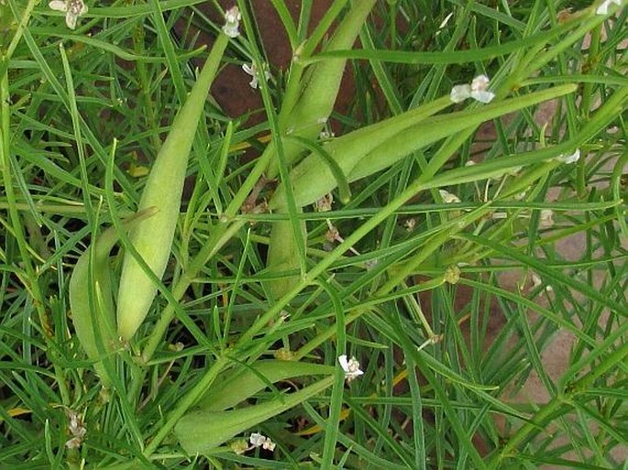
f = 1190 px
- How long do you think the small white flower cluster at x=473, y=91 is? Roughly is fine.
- 1 centimetre
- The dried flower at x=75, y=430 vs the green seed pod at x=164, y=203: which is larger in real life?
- the green seed pod
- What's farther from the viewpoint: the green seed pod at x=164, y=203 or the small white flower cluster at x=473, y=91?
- the green seed pod
